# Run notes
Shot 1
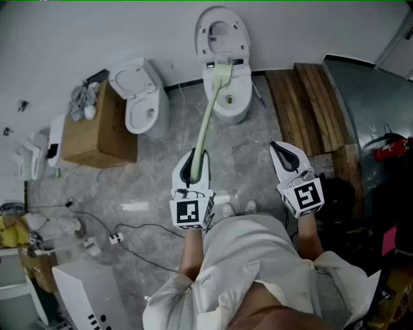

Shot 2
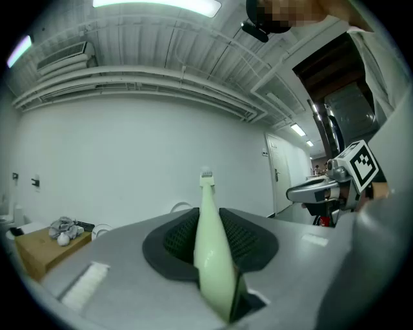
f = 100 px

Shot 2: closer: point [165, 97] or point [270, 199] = Point [165, 97].
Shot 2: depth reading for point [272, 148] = 2.26 meters.
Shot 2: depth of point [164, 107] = 1.24 meters.
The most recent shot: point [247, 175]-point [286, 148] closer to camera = Point [247, 175].
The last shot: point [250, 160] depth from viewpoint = 1.76 meters.
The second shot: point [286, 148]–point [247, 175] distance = 2.32 meters.
